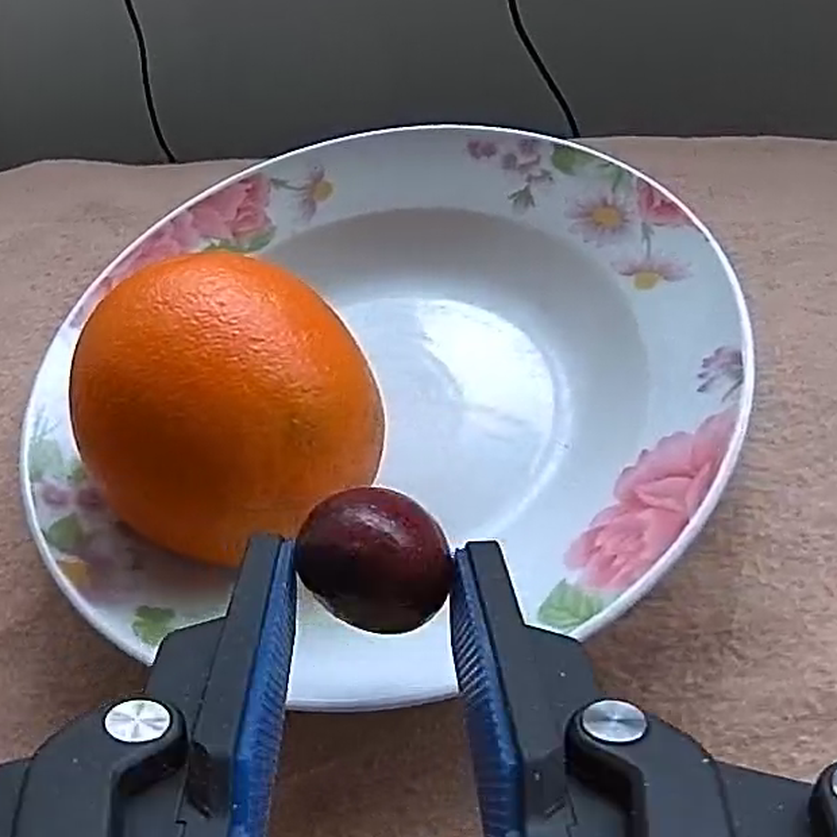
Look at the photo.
Q: With respect to the dark plum, where is the flowered plate at pixel (683, 312) in depth from the camera: closer or farther?
1: closer 2: farther
A: 2
Q: Would moving the plated orange at pixel (224, 407) left or right bring it to the horizontal centre of the image?
1: left 2: right
A: 2
Q: Judging by the image, which way, down or up, should the flowered plate at pixel (683, 312) go to reach the dark plum?
1: up 2: down
A: 2
Q: Which way, left or right, should the plated orange at pixel (224, 407) be dragged across the image to reach the flowered plate at pixel (683, 312)?
1: right 2: left
A: 1
Q: Given the plated orange at pixel (224, 407), is the dark plum left or right of it in the image?
1: right 2: left
A: 1
Q: Would the dark plum be too wide to fit between fingers spread 0.009 m apart?
1: Yes 2: No
A: 1
